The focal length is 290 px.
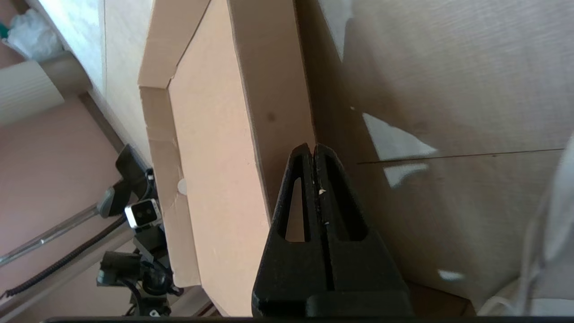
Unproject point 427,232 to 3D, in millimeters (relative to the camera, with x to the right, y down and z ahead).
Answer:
(91, 46, 190)

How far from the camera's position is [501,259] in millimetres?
158

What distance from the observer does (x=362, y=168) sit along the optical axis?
0.210 meters

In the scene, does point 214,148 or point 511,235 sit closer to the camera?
point 511,235

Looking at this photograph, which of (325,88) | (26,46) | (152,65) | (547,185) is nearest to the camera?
(547,185)

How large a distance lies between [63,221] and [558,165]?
1.569 m

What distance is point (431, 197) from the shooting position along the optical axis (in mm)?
177

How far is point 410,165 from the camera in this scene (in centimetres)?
17.8

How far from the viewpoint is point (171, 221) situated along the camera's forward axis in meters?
0.373

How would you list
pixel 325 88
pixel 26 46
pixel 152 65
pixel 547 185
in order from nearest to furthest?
pixel 547 185, pixel 325 88, pixel 152 65, pixel 26 46

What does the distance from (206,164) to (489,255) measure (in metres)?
0.239

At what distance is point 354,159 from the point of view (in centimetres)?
21.2

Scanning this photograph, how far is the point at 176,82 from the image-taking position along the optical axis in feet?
1.074

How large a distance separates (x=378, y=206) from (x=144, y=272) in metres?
0.469

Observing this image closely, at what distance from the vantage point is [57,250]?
1.203 meters

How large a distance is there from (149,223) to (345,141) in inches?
17.21

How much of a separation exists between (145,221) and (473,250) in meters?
0.503

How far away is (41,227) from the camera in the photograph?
1194mm

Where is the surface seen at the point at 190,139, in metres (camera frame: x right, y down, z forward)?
(-0.109, -0.025, 0.320)

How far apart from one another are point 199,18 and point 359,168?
0.178 m

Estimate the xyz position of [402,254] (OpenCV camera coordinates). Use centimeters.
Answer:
(8.4, 6.8, 21.5)

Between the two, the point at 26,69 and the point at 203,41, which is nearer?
the point at 203,41

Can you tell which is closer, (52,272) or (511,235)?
(511,235)
